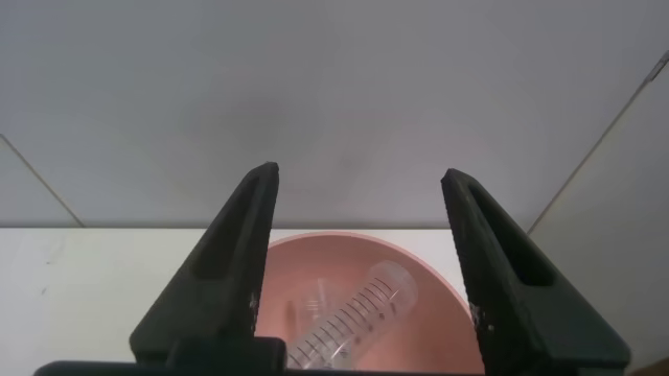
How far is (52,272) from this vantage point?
0.258 m

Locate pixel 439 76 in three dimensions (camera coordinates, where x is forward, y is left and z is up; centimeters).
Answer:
(19.0, -6.0, 6.5)

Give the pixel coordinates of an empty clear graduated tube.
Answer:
[368, 312]

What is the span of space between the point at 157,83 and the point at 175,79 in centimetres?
1.1

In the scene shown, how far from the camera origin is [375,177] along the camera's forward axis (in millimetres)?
251

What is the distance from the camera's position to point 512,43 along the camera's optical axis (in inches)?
6.97

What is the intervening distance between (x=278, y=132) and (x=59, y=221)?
0.219 metres

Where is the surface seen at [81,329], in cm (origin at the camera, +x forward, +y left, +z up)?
(23.0, 17.2, -9.4)

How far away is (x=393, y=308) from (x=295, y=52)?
0.522ft

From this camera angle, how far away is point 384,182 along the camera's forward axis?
25.6 cm

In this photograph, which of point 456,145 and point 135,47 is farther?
point 456,145

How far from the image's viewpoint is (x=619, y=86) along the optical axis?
0.197 metres

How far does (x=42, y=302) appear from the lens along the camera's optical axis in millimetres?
242

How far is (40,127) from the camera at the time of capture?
212 millimetres

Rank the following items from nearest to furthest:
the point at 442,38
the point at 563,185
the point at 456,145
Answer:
the point at 442,38 → the point at 456,145 → the point at 563,185

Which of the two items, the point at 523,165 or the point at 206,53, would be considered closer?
the point at 206,53

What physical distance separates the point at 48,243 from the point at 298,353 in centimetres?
23.0

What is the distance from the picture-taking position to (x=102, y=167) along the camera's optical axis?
9.40 inches
